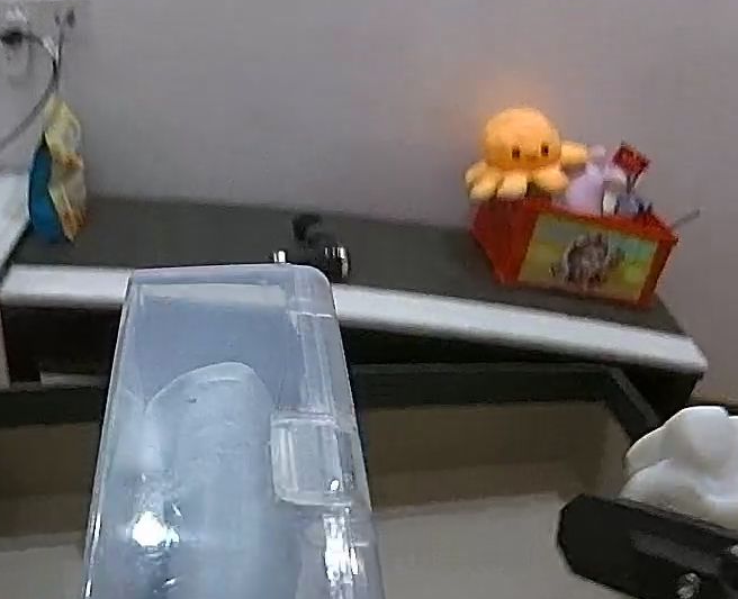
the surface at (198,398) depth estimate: 8cm
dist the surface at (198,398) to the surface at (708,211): 156cm
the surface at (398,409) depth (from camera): 27cm
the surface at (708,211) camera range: 141cm
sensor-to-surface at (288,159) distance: 125cm
